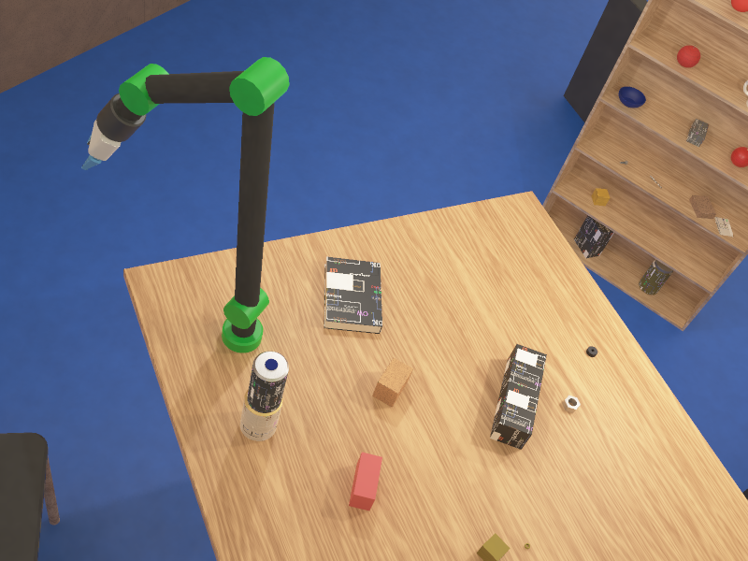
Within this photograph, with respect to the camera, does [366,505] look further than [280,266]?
No

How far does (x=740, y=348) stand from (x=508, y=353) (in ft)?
5.77

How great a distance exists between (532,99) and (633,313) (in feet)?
4.13

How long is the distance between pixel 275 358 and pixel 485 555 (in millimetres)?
556

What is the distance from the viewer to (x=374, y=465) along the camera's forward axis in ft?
5.48

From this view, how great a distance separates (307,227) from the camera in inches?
128.26

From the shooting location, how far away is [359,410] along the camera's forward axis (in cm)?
180.1

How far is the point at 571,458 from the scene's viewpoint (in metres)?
1.84

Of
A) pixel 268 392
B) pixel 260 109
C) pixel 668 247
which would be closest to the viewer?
pixel 260 109

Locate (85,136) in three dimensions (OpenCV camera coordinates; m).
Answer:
(-1.120, -0.561, 3.318)

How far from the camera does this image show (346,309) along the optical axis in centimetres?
192.4

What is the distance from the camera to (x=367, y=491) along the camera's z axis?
1633mm

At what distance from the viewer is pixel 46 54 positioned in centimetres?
344.6

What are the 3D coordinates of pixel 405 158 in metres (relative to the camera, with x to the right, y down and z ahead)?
(0.133, -0.517, 3.617)

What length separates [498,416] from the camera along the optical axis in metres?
1.81

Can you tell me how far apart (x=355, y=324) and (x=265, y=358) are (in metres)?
0.39

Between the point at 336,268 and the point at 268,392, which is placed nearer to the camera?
the point at 268,392
